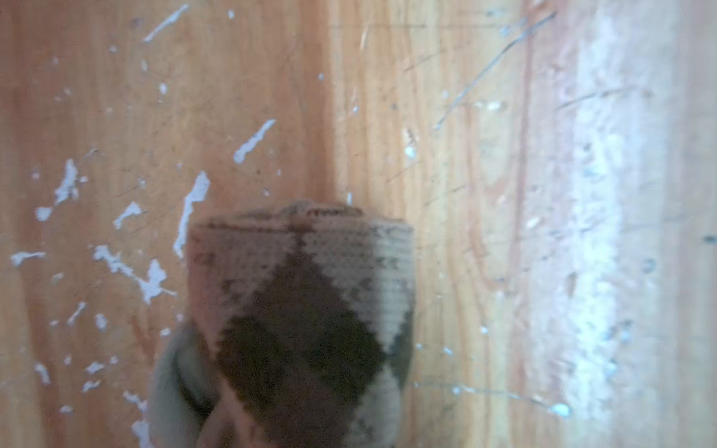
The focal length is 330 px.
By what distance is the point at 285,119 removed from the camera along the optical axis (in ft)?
0.347

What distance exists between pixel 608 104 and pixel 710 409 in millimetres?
75

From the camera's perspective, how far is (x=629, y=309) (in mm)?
93

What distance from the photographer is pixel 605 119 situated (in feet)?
0.296

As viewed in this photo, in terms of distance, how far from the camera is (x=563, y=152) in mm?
93

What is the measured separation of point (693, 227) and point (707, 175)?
1.2 cm

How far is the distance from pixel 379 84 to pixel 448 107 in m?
0.020

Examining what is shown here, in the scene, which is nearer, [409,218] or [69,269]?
[409,218]

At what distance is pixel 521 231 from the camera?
96mm

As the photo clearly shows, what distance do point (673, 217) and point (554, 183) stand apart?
0.086 feet

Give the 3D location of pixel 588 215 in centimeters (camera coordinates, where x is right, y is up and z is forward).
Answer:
(5.8, 0.2, 9.3)

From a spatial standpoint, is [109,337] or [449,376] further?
[109,337]

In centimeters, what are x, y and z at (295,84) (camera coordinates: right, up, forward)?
(-2.0, 4.1, 10.4)

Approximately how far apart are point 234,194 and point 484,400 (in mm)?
99

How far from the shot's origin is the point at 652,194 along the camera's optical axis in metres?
0.090

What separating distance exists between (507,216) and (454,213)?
0.014 m

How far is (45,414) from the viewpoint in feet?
0.470

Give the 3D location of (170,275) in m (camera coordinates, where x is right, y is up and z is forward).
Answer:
(-0.072, -0.019, 0.121)

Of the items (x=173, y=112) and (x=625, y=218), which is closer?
(x=625, y=218)

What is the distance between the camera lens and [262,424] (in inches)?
2.21

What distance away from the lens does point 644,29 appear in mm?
87
